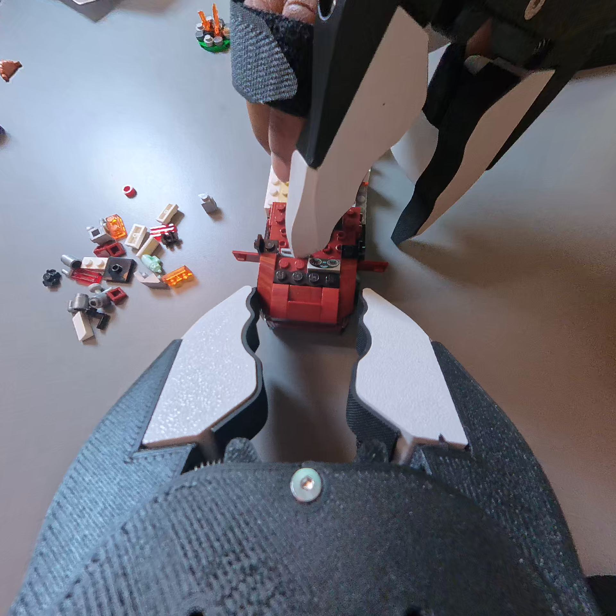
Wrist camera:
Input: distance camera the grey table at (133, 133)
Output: Around 20.3cm.
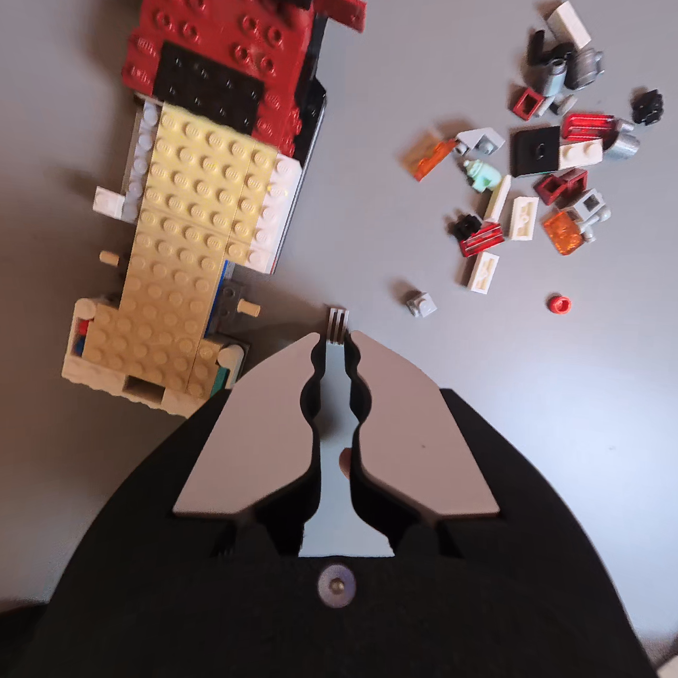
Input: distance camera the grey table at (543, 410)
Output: Around 15.4cm.
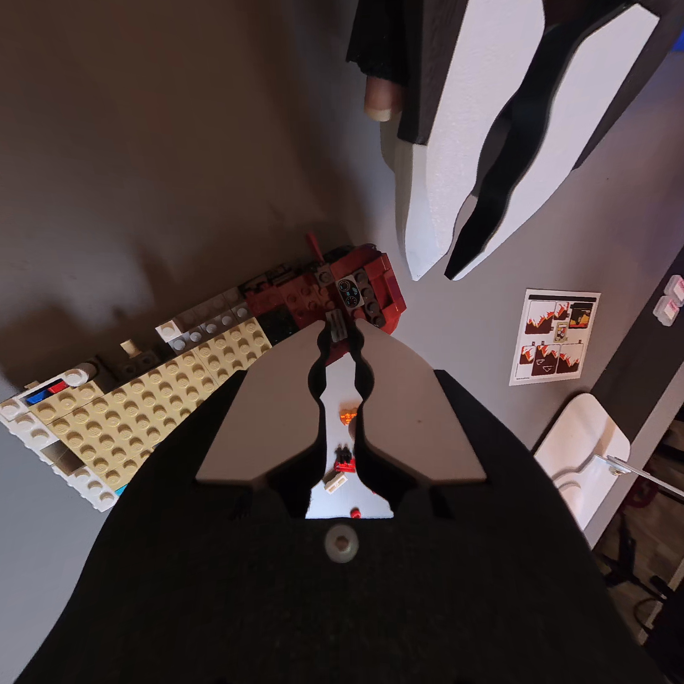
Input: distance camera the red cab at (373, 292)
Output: Around 14.4cm.
